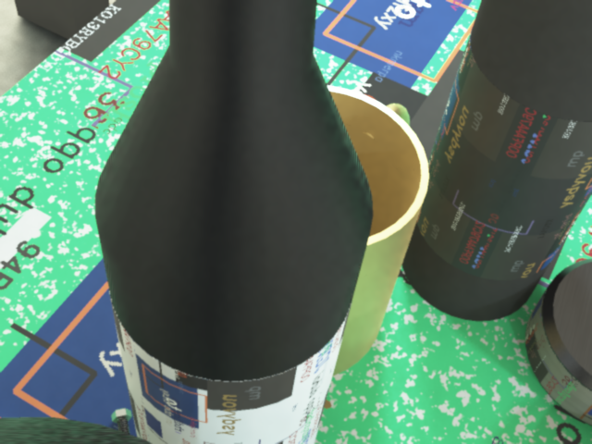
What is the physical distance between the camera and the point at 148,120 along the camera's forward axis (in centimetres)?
18.2

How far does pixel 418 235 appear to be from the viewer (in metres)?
0.405

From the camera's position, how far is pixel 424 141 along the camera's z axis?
1.625ft

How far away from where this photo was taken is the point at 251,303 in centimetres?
19.4

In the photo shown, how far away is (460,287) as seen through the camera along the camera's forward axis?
39.9 centimetres

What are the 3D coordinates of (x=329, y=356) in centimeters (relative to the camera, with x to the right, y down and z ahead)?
(1.0, 4.2, 24.6)

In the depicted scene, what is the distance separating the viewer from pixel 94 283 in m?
0.413

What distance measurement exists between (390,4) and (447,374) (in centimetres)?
29.4

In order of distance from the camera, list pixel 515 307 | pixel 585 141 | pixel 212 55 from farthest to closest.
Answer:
pixel 515 307
pixel 585 141
pixel 212 55

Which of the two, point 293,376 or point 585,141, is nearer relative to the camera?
point 293,376

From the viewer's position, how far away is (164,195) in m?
0.183

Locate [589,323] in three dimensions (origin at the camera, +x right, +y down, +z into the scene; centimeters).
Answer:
(14.2, 4.9, 38.2)

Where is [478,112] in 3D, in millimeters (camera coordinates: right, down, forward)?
(74, -45, 322)

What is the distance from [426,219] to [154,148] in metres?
0.231

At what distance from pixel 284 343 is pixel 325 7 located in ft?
1.315

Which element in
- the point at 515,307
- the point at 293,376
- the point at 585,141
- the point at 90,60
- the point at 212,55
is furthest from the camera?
the point at 90,60

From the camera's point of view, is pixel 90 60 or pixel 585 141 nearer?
pixel 585 141

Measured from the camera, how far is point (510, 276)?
38.5 cm

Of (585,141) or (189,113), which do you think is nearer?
(189,113)

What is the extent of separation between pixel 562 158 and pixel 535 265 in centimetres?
8.2

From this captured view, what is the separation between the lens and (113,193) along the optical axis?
0.653 ft

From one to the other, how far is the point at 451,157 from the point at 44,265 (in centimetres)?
21.8

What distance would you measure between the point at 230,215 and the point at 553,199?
7.88 inches
